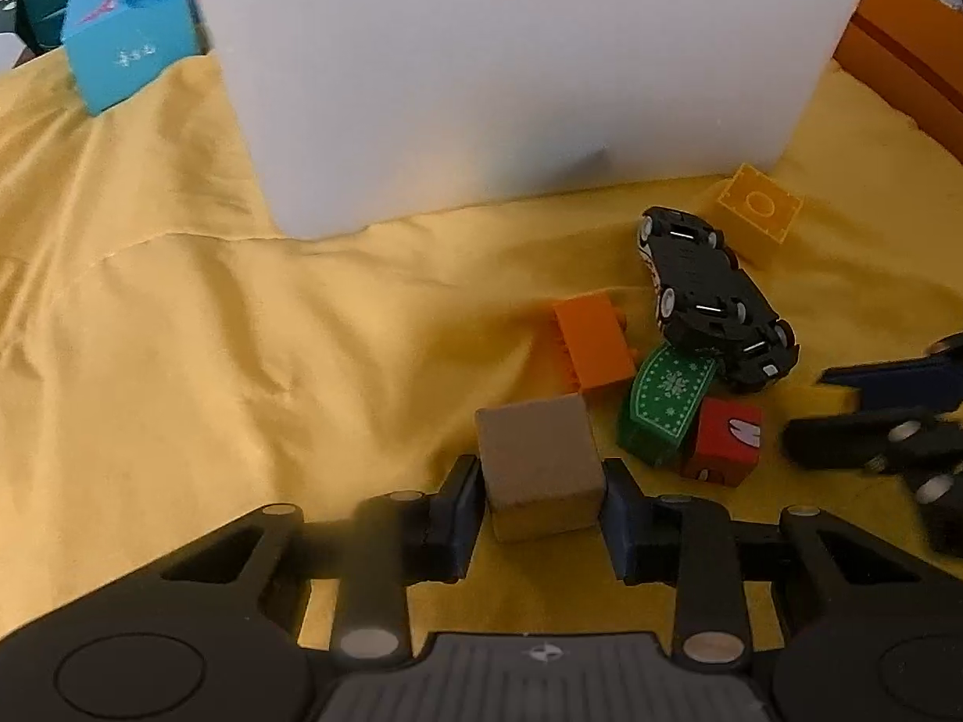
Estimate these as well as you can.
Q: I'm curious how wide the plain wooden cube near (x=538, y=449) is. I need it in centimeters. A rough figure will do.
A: Approximately 3 cm.
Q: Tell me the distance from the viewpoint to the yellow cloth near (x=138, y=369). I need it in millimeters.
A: Roughly 163 mm from the viewpoint.
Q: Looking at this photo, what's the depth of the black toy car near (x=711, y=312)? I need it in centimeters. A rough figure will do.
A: The camera is 17 cm from the black toy car near (x=711, y=312).
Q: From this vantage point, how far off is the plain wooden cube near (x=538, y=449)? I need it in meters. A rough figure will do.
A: Around 0.14 m.
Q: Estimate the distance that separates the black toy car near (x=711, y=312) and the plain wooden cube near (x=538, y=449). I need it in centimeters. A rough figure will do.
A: Just about 7 cm.
